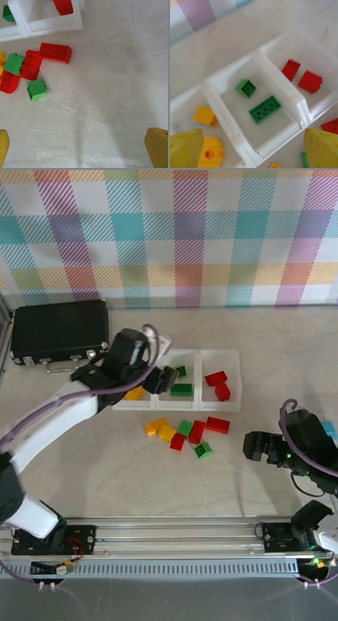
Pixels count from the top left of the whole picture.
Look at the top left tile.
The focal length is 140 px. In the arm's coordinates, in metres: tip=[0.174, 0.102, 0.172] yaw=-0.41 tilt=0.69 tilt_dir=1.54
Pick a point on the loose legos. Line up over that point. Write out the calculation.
Loose legos: pixel (32, 64)
Where the gripper would land: (103, 119)
Gap right in the picture ≈ -0.139 m
Gap up in the picture ≈ 0.111 m
Picture right, in the arm's axes = (cos(yaw), sin(yaw)) = (cos(-0.41), sin(-0.41)) = (0.917, -0.399)
Picture up, in the arm's axes = (-sin(yaw), cos(yaw)) = (0.399, 0.917)
Move = gap right * picture right + gap up * picture up = -0.139 * (0.917, -0.399) + 0.111 * (0.399, 0.917) = (-0.083, 0.157) m
Goal = tip + move = (0.174, 0.102) + (-0.083, 0.157) = (0.091, 0.259) m
Length of the move = sqrt((-0.083)^2 + 0.157^2) = 0.178 m
Lined up before the move (within 0.02 m)? 0.178 >= 0.02, so no
